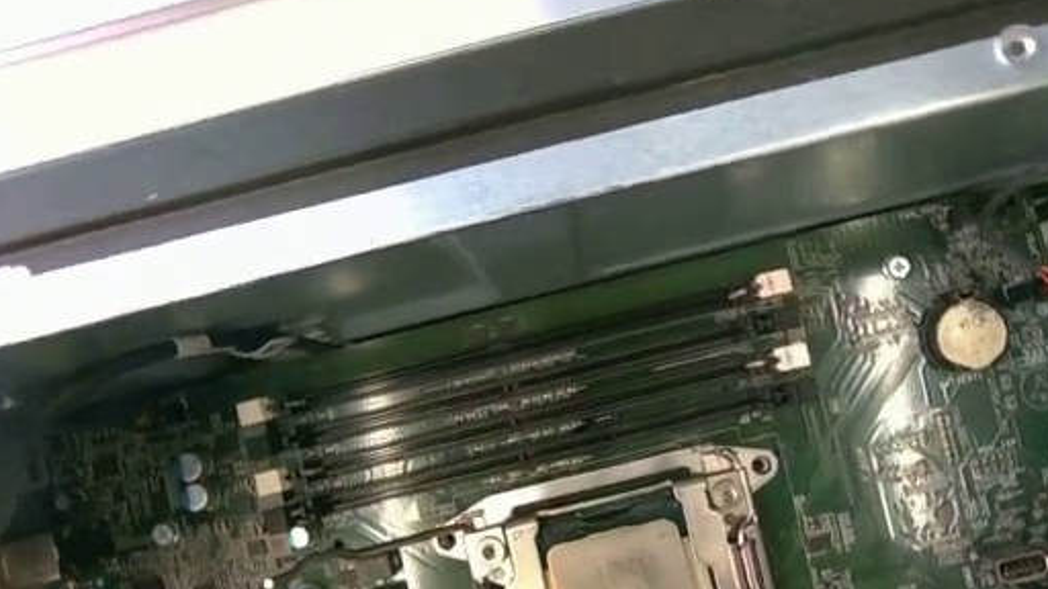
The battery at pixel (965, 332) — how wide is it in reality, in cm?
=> 2.4 centimeters
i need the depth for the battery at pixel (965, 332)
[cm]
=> 22.9 centimeters
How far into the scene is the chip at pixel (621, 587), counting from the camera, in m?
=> 0.228 meters
